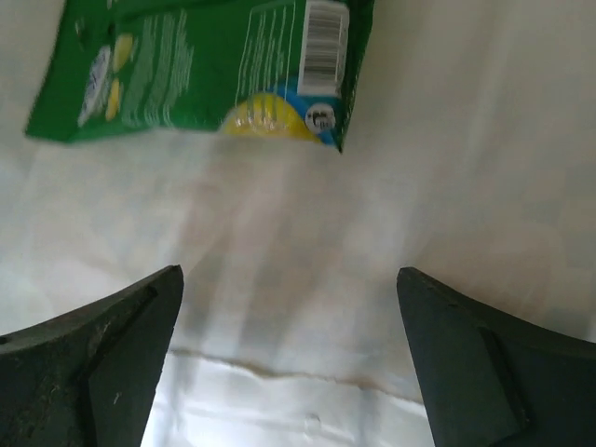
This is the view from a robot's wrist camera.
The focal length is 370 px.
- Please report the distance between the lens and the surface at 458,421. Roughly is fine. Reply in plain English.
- The surface at 458,421 sits 10 cm from the camera.
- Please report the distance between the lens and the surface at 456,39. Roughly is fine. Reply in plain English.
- The surface at 456,39 sits 15 cm from the camera.
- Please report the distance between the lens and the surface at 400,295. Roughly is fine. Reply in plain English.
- The surface at 400,295 sits 15 cm from the camera.
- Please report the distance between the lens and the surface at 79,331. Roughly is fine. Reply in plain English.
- The surface at 79,331 sits 8 cm from the camera.
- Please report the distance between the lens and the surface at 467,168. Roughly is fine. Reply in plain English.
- The surface at 467,168 sits 14 cm from the camera.
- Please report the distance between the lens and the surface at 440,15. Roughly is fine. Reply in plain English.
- The surface at 440,15 sits 15 cm from the camera.
